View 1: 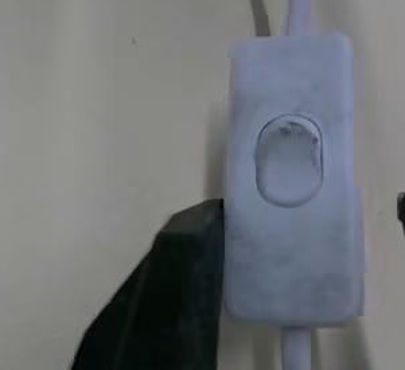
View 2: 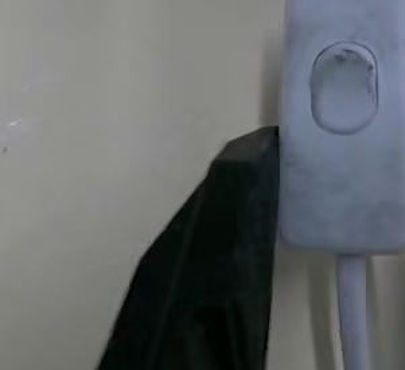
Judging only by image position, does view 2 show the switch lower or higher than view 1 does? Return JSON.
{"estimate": "higher"}

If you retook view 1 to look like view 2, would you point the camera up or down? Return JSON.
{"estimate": "down"}

